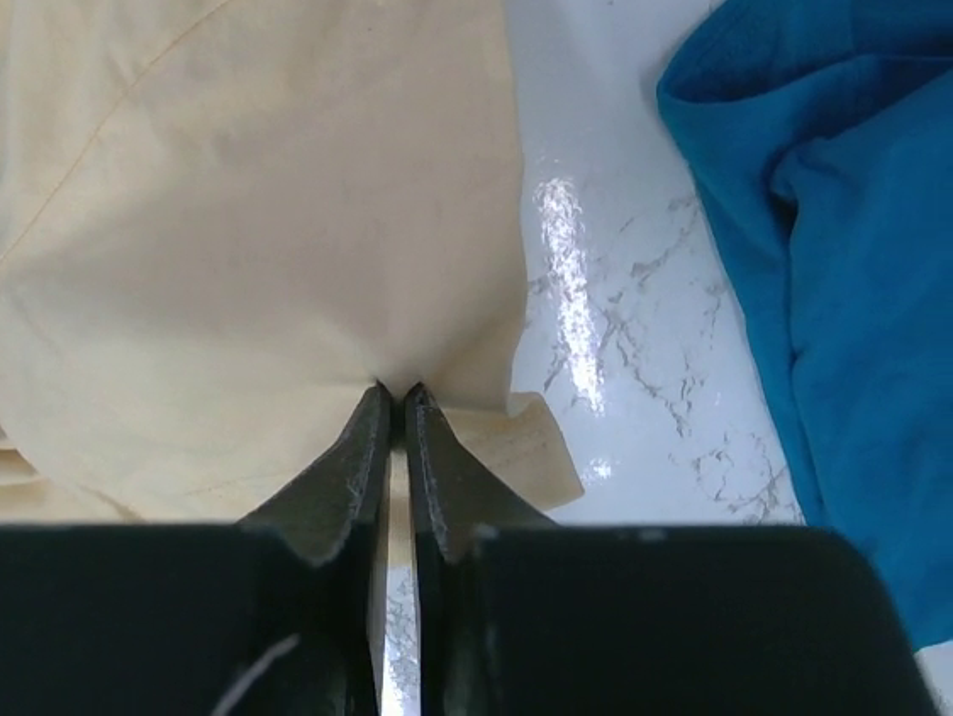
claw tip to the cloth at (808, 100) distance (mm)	148
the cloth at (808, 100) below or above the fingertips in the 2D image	above
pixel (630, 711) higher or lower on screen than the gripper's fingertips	lower
